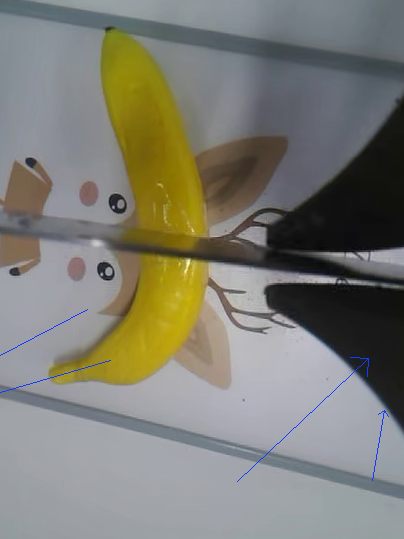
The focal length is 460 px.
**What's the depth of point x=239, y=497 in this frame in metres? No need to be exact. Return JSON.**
{"estimate_m": 0.28}

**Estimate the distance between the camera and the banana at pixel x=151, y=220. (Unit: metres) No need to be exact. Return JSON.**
{"estimate_m": 0.22}

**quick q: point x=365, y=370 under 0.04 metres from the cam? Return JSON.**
{"estimate": false}

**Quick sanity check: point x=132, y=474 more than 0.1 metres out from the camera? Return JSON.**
{"estimate": true}

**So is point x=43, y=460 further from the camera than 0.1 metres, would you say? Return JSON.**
{"estimate": true}

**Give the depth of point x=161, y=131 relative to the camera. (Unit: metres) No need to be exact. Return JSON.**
{"estimate_m": 0.22}

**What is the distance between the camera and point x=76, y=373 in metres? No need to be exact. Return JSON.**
{"estimate_m": 0.25}

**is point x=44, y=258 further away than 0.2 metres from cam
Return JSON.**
{"estimate": true}

